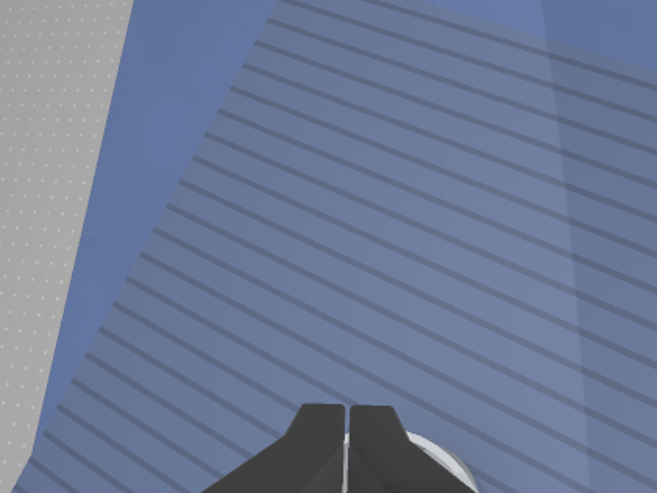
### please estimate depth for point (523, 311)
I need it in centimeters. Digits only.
33.4

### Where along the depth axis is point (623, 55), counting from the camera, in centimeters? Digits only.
35.0

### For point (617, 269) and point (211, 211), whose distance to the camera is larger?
point (211, 211)

